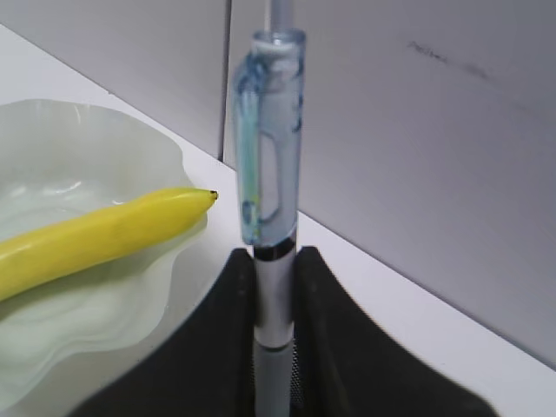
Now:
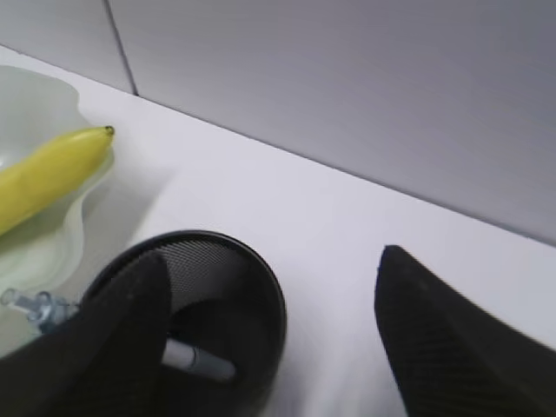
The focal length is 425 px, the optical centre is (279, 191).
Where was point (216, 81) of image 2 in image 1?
[310, 167]
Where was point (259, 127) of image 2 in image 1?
[338, 218]
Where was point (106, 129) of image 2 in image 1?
[211, 193]
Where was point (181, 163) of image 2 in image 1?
hidden
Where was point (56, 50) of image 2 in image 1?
[159, 108]
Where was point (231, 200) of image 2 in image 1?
hidden
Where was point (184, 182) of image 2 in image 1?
hidden
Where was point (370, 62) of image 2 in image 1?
[481, 185]
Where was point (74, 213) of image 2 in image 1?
[162, 268]
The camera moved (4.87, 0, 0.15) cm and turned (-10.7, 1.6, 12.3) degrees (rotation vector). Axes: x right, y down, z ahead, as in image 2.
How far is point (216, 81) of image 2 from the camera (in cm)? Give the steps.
Match in image 1: (310, 167)
Lens distortion: small
Corrected for the turn = (310, 167) rotated by (10.7, -1.6, -12.3) degrees = (284, 81)
Disparity in x = 284 − 216 = 68 px
Pixels from centre = 284 − 279 = 5 px
Depth = (focal length × move right − pixels from centre × move ahead) ÷ disparity = (425 × 4.87 − 5 × 0.15) ÷ 68 = (2069.75 − 0.75) ÷ 68 = 2069 ÷ 68 = 30.4 cm
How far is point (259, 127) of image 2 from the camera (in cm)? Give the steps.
Match in image 1: (338, 218)
Lens distortion: small
Corrected for the turn = (338, 218) rotated by (10.7, -1.6, -12.3) degrees = (322, 127)
Disparity in x = 322 − 259 = 63 px
Pixels from centre = 322 − 279 = 43 px
Depth = (focal length × move right − pixels from centre × move ahead) ÷ disparity = (425 × 4.87 − 43 × 0.15) ÷ 63 = (2069.75 − 6.45) ÷ 63 = 2063.3 ÷ 63 = 32.8 cm
